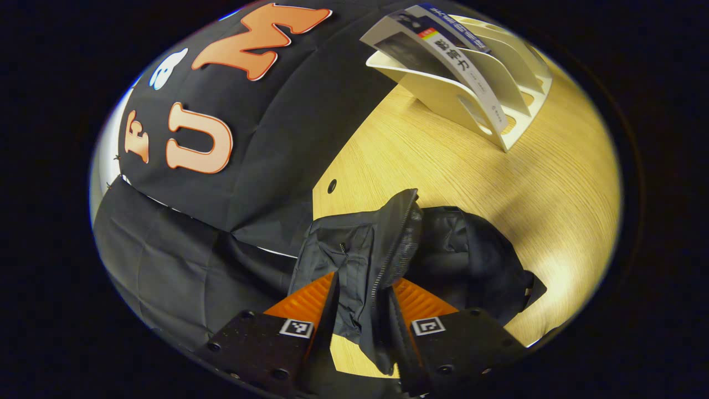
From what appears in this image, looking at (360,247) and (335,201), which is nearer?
(360,247)

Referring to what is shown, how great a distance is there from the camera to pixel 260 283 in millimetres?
688

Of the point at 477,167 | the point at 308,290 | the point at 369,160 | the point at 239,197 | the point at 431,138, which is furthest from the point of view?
the point at 239,197

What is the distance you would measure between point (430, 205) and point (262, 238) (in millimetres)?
942

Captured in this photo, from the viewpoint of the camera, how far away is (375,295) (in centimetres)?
10.7

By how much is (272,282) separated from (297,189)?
54.3cm

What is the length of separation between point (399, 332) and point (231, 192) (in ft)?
2.798

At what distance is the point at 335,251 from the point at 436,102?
386 millimetres

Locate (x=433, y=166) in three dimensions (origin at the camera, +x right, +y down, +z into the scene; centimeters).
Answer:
(14.6, -7.7, 29.2)

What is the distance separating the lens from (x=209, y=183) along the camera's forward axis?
58.5 centimetres

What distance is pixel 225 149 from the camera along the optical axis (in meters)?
0.499

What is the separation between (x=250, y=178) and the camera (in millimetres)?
650

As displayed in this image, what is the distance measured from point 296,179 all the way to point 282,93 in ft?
1.375

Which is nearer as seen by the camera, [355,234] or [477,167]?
[477,167]

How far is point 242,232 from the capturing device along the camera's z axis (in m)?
0.868

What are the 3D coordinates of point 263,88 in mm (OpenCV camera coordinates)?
(-263, -384, 364)

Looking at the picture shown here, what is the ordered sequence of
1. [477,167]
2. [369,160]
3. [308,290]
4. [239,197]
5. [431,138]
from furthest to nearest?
[239,197] > [369,160] > [431,138] > [477,167] > [308,290]

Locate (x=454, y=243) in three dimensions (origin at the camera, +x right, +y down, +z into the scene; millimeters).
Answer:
(125, 56, 190)

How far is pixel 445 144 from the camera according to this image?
28.4cm

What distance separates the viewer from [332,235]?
39.6cm

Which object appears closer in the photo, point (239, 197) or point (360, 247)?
point (360, 247)

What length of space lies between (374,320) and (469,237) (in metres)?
0.147

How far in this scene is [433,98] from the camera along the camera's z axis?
219 mm
